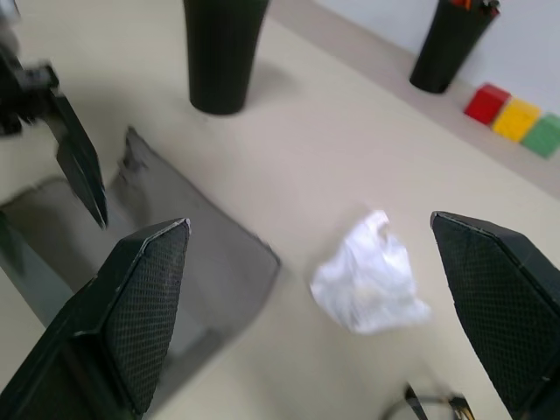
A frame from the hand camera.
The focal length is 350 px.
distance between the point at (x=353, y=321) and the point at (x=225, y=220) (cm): 11.5
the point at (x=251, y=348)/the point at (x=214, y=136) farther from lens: point at (x=214, y=136)
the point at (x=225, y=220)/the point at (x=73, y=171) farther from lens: point at (x=225, y=220)
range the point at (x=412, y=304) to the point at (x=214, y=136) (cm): 23.5
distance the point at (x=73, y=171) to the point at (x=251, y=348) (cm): 14.7
